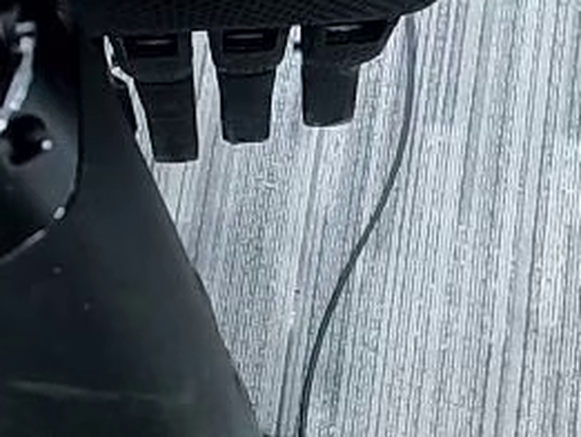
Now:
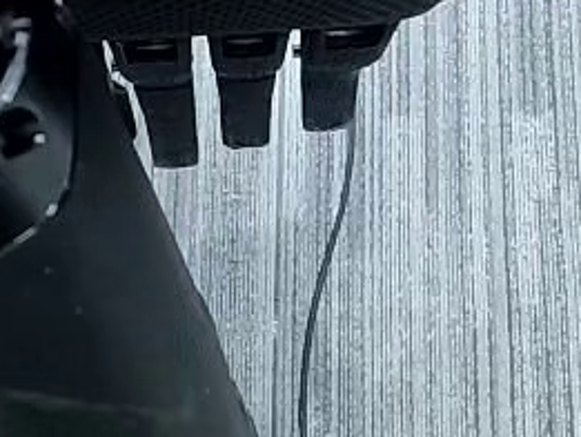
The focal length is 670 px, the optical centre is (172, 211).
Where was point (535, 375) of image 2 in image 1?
[543, 396]
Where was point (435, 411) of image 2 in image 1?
[440, 419]
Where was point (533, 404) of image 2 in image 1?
[537, 424]
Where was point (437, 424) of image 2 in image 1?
[441, 432]
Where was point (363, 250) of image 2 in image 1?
[390, 253]
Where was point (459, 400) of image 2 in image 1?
[466, 411]
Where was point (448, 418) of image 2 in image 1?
[452, 427]
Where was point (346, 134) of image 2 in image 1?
[387, 136]
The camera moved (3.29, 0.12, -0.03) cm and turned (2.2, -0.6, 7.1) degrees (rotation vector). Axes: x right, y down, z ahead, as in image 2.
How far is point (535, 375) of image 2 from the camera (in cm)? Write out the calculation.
Match in image 1: (543, 396)
Lens distortion: small
Corrected for the turn = (543, 396) rotated by (-2.2, 0.6, -7.1) degrees = (578, 376)
Shift in x = 578 - 535 = 43 px
Pixels from centre = 578 - 172 = 406 px
Depth = (focal length × move right - pixels from centre × move ahead) / shift = (670 × 3.29 - 406 × (-0.03)) / 43 = (2204.3 - (-12.18)) / 43 = 2216.48 / 43 = 51.5 cm
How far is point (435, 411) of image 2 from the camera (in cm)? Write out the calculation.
Match in image 1: (440, 419)
Lens distortion: small
Corrected for the turn = (440, 419) rotated by (-2.2, 0.6, -7.1) degrees = (477, 413)
Shift in x = 477 - 435 = 42 px
Pixels from centre = 477 - 172 = 305 px
Depth = (focal length × move right - pixels from centre × move ahead) / shift = (670 × 3.29 - 305 × (-0.03)) / 42 = (2204.3 - (-9.15)) / 42 = 2213.45 / 42 = 52.7 cm
